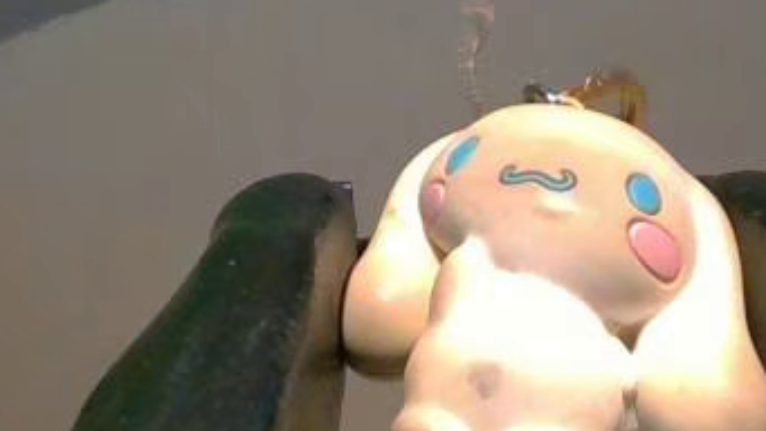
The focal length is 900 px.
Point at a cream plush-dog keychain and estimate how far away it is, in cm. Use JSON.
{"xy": [537, 310], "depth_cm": 7.6}
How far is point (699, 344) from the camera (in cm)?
7.8
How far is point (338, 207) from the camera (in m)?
0.09
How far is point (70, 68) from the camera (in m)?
0.49
